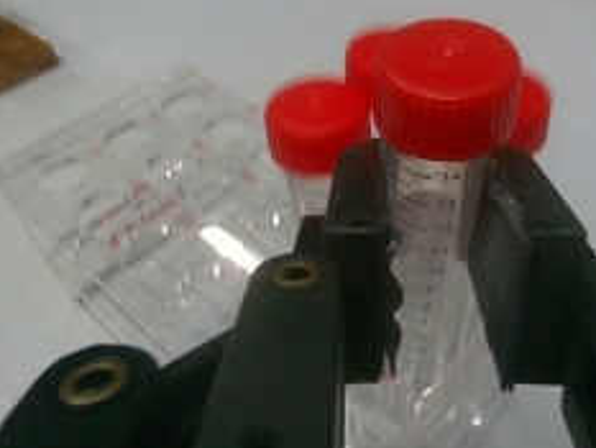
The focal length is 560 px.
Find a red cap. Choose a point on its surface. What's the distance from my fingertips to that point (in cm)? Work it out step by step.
Where the fingertips would meet: pixel (419, 190), depth ~ 11.2 cm
Red cap: pixel (448, 67), depth ~ 7.6 cm
Forward = object depth - fingertip depth = 7.6 - 11.2 = -3.6 cm
Right of the fingertips ~ 0.1 cm
Down from the fingertips ~ -1.9 cm
Total distance = sqrt(forward**2 + right**2 + down**2) = sqrt((-3.6)**2 + 0.1**2 + (-1.9)**2) = 4.1 cm
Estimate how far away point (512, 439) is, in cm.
18.3
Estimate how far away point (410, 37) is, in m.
0.081
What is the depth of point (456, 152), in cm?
7.7
